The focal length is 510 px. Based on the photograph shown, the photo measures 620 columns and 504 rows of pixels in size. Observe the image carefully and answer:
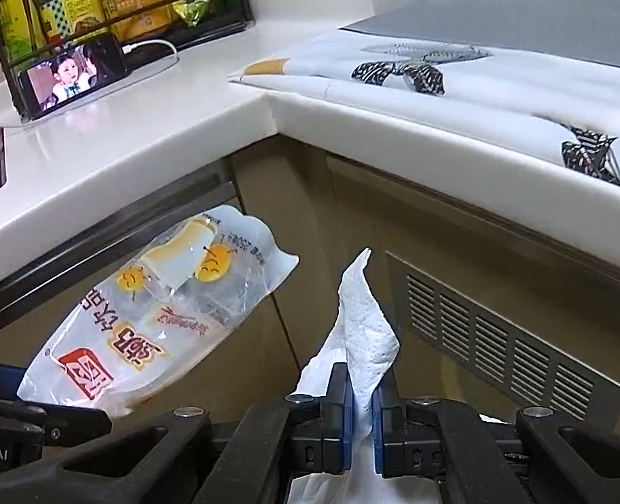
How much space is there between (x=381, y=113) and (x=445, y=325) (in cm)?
18.6

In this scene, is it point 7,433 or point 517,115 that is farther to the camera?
point 517,115

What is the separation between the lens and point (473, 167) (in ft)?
0.862

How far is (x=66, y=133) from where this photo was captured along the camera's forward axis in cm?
51.8

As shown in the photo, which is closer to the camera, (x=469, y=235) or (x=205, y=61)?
(x=469, y=235)

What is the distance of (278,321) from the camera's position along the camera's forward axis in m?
0.544

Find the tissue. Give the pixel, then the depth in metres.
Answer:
(365, 326), 0.131 metres

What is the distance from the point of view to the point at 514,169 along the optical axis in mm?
238

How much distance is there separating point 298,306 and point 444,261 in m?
0.224

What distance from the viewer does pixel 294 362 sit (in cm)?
57.9

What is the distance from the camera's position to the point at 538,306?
0.301m

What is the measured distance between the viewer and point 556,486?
6.3cm

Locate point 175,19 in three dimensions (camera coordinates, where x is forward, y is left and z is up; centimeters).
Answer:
(75.1, 22.8, 37.8)

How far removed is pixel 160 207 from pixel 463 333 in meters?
0.271

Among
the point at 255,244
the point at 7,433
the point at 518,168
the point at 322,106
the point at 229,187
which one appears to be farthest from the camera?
the point at 229,187

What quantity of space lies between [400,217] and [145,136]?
22.2 cm

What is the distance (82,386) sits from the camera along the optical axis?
235 millimetres

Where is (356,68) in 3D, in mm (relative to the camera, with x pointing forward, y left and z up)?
(353, -32, 134)
